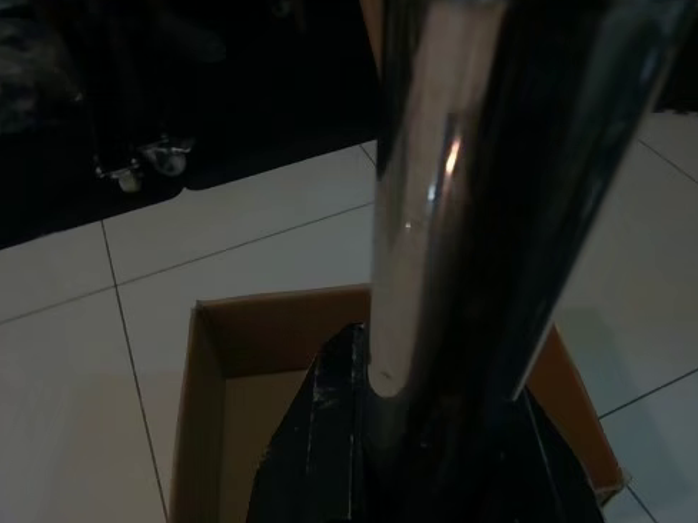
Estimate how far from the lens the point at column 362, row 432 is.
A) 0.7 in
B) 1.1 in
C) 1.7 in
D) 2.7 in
D

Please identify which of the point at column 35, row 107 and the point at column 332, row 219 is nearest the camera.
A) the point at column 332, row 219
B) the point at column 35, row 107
A

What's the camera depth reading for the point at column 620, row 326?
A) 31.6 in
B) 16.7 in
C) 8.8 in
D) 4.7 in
A

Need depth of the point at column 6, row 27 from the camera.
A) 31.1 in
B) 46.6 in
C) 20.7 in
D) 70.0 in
B

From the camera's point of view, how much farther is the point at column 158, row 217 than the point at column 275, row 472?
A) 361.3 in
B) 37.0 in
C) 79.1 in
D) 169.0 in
B

